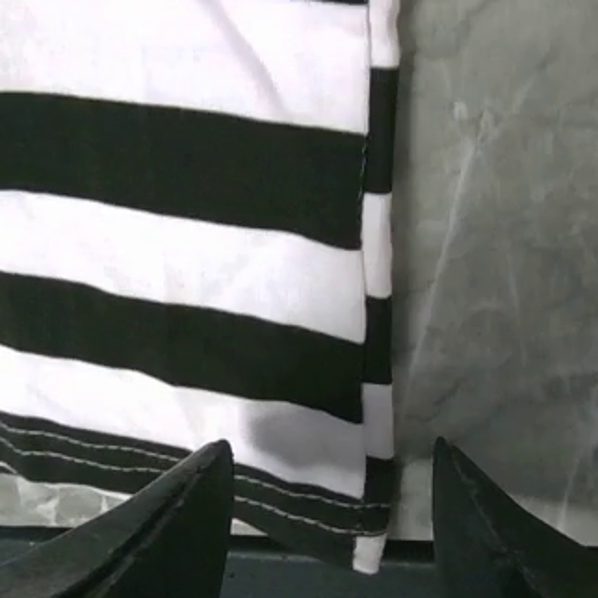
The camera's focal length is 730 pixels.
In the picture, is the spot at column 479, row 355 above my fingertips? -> Yes.
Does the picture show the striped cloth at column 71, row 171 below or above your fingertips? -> Above.
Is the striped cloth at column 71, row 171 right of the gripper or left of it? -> Left.
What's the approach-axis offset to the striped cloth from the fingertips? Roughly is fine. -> Approximately 36 mm.
